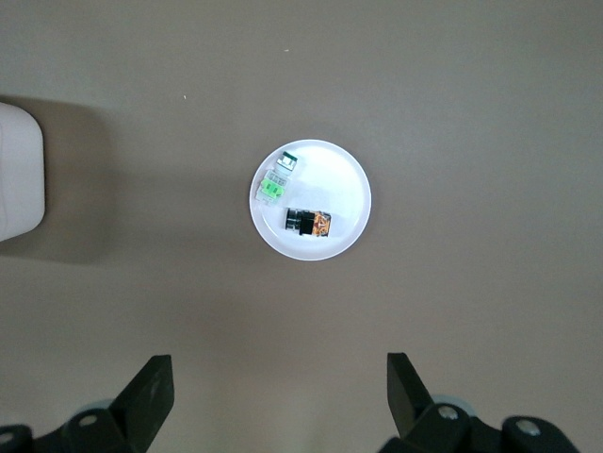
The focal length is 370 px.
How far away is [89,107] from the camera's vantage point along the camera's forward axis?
0.556 meters

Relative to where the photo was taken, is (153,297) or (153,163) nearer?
(153,163)

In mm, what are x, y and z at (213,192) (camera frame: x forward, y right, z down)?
(573, -141, -55)

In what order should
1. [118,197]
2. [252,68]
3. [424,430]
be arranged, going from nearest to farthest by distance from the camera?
[424,430]
[252,68]
[118,197]

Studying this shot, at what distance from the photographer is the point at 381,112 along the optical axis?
1.771ft

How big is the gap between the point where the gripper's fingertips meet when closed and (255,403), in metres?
0.540

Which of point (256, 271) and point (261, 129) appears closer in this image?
point (261, 129)

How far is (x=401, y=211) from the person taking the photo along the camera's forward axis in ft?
1.855

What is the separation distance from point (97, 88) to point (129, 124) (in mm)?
70

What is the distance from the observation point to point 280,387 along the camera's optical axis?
63.0 cm

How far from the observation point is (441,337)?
600mm

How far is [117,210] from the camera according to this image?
0.585 m

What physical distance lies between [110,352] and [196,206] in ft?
1.007

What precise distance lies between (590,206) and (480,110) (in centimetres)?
22.5

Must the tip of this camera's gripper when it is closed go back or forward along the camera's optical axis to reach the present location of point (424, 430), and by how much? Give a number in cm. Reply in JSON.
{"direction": "back", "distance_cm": 6.7}

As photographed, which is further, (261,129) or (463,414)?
(261,129)

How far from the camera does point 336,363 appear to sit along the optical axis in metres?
0.617

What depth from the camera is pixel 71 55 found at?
543 mm

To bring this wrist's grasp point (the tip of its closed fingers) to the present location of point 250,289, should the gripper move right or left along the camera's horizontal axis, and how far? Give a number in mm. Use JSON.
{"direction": "left", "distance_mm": 77}

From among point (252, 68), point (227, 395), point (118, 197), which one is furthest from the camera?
point (227, 395)

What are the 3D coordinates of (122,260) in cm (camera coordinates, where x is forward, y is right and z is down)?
(60.0, -30.0, 5.4)

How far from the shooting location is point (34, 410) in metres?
0.660

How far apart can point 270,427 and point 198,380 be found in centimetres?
15.5

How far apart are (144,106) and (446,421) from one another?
0.584 meters

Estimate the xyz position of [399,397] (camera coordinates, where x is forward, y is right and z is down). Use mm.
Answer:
(130, 34, 61)

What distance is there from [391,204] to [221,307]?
323 millimetres

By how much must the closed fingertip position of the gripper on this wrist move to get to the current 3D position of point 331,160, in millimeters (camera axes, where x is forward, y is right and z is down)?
(388, 53, -161)
